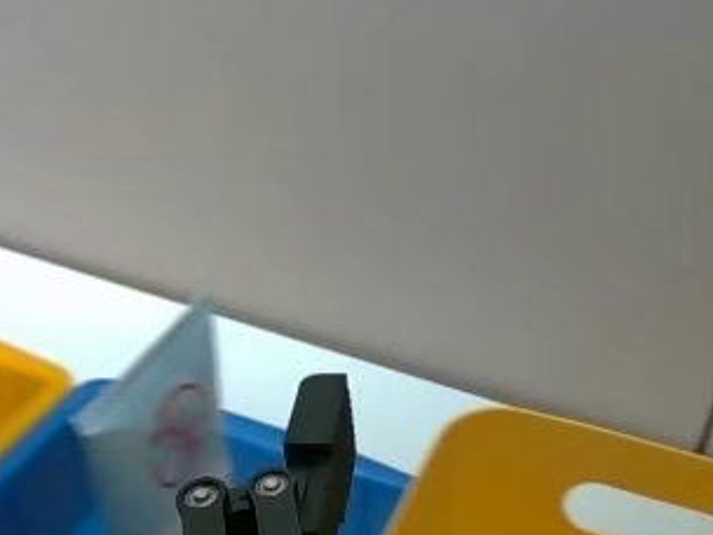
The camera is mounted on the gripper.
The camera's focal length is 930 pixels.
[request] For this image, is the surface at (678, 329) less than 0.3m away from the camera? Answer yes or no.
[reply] no
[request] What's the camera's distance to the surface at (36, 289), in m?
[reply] approx. 0.649m
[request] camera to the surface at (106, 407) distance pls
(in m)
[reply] approx. 0.299m
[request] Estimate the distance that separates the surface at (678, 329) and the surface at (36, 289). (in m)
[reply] approx. 0.416m
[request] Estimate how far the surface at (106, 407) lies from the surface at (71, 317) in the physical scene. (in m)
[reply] approx. 0.344m
